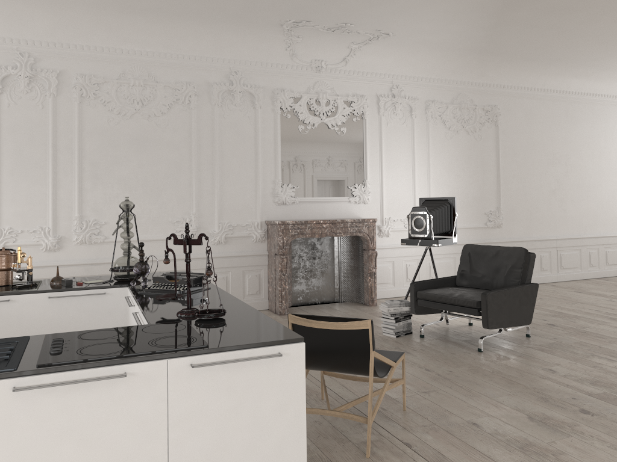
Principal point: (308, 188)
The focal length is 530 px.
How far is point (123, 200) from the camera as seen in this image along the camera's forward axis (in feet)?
22.0

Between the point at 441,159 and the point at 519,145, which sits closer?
the point at 441,159

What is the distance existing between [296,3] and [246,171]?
2.34m

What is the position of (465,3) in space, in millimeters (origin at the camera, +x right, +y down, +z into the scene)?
(1867, -2199, 6335)

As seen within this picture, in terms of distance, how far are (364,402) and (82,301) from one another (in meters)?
2.17

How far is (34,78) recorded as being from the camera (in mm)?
6366

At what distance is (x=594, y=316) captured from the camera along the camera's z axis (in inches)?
262

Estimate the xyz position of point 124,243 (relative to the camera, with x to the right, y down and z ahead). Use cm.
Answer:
(-142, 43, 411)

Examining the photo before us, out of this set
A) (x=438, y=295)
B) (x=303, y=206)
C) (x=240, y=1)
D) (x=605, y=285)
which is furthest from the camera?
(x=605, y=285)

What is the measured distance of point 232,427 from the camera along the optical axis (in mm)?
2146

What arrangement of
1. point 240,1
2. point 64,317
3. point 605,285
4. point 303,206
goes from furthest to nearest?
1. point 605,285
2. point 303,206
3. point 240,1
4. point 64,317

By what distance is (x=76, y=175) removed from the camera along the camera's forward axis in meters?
6.49

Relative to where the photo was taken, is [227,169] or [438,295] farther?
[227,169]

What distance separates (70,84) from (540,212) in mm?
7789

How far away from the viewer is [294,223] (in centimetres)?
710

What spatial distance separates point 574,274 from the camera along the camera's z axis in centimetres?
967

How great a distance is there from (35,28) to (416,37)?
4.95 meters

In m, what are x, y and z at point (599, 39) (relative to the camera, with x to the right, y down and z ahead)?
(4.27, -2.19, 7.81)

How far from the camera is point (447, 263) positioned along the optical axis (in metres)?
8.59

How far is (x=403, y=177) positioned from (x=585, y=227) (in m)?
4.03

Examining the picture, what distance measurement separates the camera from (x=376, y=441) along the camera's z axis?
325 cm

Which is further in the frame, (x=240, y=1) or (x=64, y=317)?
(x=240, y=1)

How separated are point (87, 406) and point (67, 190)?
5061 mm
